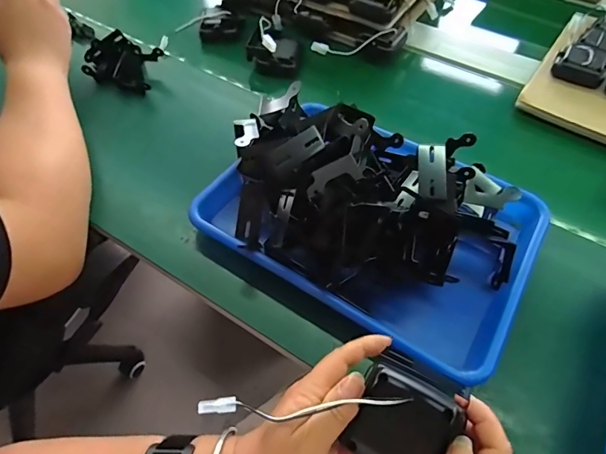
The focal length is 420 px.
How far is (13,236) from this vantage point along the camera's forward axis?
1.167 feet

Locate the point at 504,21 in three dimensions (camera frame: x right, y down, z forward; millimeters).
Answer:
(469, -479, 969)

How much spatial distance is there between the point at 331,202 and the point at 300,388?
165 mm

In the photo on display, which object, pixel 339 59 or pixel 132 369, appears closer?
pixel 339 59

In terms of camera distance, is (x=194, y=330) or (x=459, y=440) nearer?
(x=459, y=440)

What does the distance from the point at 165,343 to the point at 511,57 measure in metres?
1.111

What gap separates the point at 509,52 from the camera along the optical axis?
99.3 centimetres

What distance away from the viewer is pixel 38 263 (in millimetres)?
376

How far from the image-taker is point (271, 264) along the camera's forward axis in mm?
409

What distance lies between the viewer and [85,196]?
1.485ft

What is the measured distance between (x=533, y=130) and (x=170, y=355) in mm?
956

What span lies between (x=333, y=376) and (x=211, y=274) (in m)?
0.213

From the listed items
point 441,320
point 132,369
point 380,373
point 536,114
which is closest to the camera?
point 380,373

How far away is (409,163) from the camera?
1.431 feet

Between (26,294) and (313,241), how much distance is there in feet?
0.885

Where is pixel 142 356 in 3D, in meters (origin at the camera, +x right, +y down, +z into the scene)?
(-0.415, 0.334, 1.076)

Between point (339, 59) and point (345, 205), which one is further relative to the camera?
point (339, 59)

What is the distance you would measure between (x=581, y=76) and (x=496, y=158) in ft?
0.538

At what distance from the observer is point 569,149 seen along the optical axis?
1.894 ft

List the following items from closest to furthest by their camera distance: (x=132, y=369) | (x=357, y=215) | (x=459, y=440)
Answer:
(x=459, y=440), (x=357, y=215), (x=132, y=369)

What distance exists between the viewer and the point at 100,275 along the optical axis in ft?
2.238

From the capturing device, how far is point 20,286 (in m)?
0.370

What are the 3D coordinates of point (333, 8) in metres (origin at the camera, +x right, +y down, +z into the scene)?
(0.048, -0.349, 0.664)
